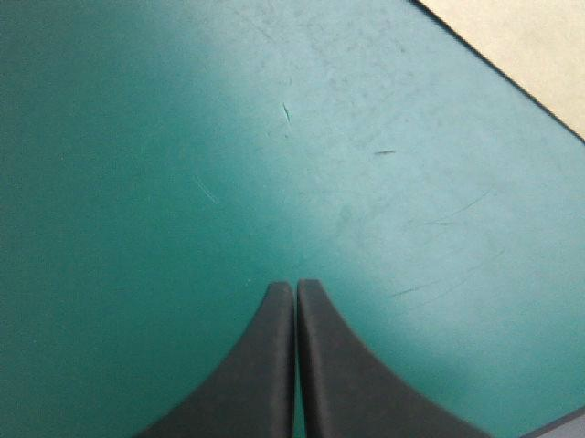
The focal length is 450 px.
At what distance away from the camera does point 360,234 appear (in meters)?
0.205

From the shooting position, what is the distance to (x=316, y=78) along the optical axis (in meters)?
0.221

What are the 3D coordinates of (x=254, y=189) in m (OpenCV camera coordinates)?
(-0.016, -0.003, 0.215)

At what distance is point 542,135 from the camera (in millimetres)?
201

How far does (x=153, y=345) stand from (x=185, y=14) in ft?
0.547

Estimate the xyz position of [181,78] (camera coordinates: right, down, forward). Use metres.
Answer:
(-0.055, -0.061, 0.231)

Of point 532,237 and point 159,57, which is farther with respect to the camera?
point 159,57

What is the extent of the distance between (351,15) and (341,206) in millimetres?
96

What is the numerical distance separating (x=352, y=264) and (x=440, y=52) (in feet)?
0.356

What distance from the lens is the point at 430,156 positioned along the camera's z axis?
207mm

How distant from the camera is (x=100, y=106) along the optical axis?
234 mm

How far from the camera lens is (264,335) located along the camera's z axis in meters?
0.088

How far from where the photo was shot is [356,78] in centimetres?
21.9

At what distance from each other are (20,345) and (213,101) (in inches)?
5.84

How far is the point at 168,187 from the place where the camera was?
22.1 centimetres

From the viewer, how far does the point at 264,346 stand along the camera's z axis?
0.084 metres

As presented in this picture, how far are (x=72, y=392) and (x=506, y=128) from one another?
23.0 centimetres

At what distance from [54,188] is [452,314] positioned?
19.8 cm

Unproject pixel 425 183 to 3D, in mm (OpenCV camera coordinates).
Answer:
(62, -6, 205)
